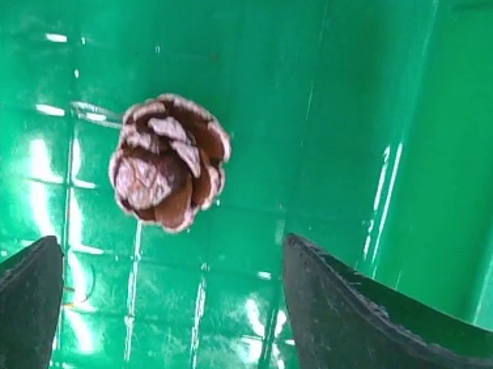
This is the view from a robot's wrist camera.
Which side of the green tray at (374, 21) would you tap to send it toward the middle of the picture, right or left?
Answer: right
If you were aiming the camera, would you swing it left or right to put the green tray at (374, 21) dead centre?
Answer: right
